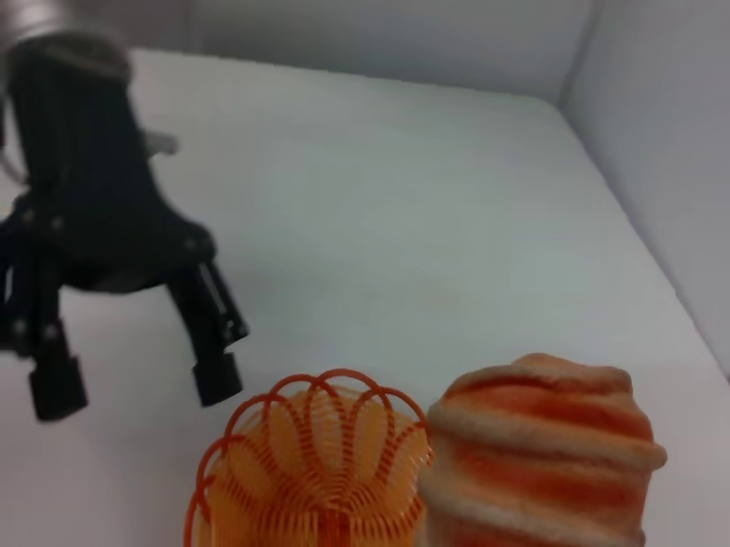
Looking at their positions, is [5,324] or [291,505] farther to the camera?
[291,505]

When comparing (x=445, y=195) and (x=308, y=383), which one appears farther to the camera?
(x=445, y=195)

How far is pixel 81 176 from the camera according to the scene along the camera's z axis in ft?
0.839

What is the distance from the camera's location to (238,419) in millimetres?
347

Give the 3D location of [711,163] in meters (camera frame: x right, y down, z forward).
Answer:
(0.254, -0.084, 0.523)

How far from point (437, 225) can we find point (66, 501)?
331 mm

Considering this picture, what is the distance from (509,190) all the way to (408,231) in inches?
4.92

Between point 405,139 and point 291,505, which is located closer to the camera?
point 291,505

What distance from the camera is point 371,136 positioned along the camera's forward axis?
635 millimetres

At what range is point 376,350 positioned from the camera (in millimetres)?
437

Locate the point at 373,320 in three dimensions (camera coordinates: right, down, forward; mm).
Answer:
(1, 30, 456)

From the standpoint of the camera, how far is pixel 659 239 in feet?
1.893

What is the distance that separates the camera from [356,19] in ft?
2.394

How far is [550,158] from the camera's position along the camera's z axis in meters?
0.668

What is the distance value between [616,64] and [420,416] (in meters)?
0.463

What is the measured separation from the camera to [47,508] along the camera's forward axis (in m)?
0.322

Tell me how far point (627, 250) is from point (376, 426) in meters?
0.320

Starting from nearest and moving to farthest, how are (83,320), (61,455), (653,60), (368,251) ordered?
1. (61,455)
2. (83,320)
3. (368,251)
4. (653,60)

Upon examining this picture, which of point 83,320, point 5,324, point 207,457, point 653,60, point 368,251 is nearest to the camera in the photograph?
point 5,324

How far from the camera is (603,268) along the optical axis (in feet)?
1.803

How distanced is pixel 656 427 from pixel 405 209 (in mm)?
245

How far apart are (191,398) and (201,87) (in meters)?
0.363

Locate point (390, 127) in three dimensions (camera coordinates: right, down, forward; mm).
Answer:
(17, -140, 655)
